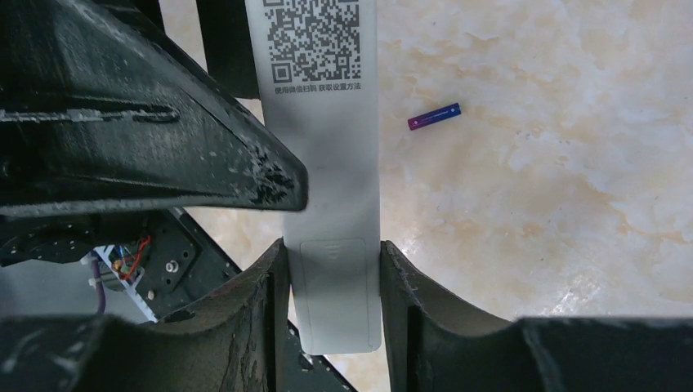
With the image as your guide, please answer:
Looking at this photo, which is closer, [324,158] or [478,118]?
[324,158]

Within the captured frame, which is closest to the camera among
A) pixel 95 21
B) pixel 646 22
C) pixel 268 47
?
pixel 95 21

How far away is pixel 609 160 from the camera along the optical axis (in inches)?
10.04

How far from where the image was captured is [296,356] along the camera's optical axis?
1.129 ft

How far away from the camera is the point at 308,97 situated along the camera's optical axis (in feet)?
0.340

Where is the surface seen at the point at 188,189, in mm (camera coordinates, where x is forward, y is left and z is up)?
(89, 40, 2)

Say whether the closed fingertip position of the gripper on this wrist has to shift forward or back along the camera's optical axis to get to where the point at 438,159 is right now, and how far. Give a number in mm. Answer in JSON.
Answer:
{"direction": "forward", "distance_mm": 149}

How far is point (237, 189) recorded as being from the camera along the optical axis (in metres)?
0.087

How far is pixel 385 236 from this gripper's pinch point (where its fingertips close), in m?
0.171

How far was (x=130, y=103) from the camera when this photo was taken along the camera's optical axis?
0.265 ft

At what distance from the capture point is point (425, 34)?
0.990 feet

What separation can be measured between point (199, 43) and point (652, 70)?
412mm

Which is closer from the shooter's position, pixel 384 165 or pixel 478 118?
pixel 478 118

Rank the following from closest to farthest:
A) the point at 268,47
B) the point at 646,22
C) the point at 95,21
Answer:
the point at 95,21 < the point at 268,47 < the point at 646,22

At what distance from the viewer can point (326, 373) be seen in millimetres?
333

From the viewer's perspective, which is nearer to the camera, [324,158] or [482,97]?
[324,158]

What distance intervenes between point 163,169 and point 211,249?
316mm

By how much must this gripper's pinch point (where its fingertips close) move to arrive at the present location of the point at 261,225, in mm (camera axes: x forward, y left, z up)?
(212, 83, -8)

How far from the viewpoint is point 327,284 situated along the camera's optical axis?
0.441ft

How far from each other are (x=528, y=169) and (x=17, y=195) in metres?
0.292

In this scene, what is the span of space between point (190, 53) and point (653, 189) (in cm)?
44.7

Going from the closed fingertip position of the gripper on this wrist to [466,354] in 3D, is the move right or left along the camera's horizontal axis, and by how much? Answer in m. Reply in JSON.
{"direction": "right", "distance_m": 0.020}

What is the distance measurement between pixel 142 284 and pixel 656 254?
490 mm

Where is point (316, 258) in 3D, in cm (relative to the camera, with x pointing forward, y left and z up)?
(12.9, 1.1, -2.2)

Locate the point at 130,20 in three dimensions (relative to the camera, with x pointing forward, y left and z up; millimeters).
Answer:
(73, 45, 37)

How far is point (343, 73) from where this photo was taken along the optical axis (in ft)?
0.330
